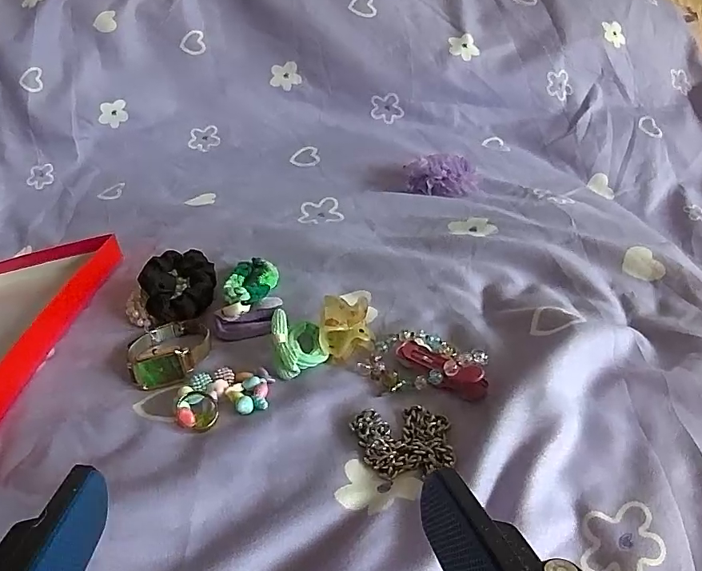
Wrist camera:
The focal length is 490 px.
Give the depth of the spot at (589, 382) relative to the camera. 9.5 in.
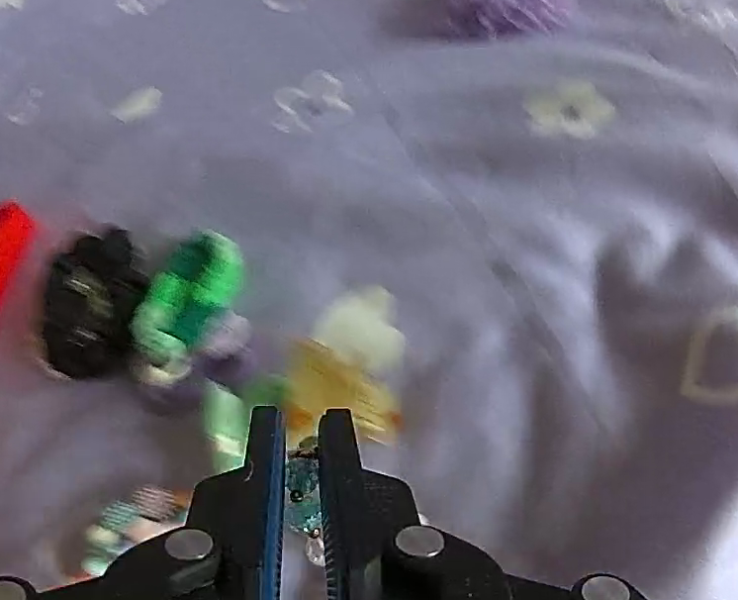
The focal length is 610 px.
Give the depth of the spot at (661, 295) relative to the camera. 7.9 in.
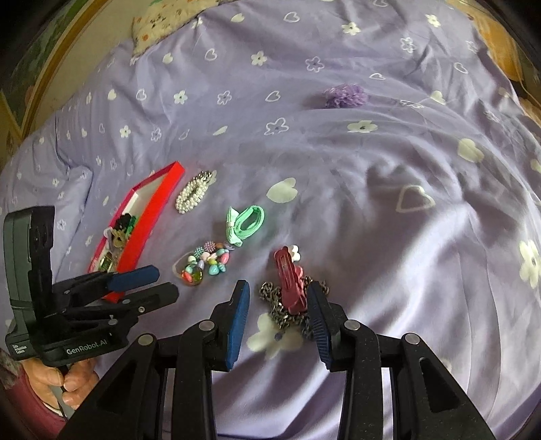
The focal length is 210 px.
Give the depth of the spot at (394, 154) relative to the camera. 7.6 in.
